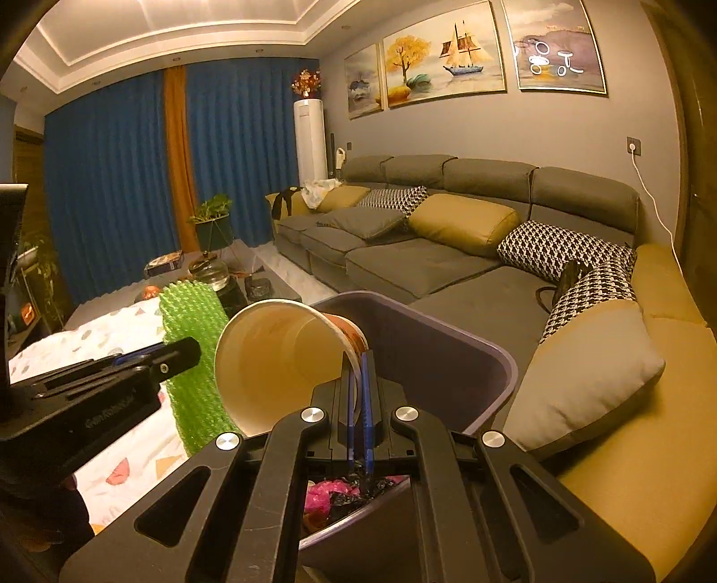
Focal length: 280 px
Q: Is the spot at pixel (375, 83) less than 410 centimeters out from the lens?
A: Yes.
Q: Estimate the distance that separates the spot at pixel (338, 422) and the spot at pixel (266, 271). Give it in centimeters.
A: 127.7 centimeters.
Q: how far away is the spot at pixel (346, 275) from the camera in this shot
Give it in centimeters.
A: 159.8 centimeters.
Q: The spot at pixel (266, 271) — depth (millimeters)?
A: 1274 millimeters.
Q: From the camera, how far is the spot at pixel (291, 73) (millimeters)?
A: 2608 millimeters.
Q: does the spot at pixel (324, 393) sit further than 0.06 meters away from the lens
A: Yes.
